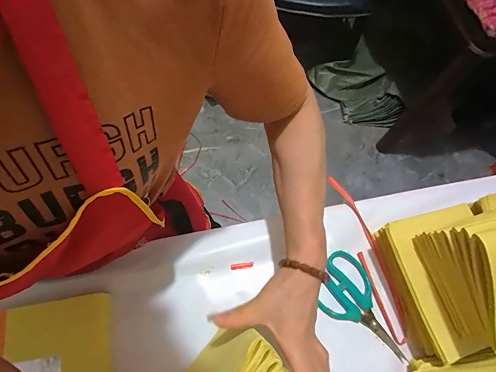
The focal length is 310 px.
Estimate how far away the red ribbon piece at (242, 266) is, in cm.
43.7
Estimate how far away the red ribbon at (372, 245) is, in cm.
44.4
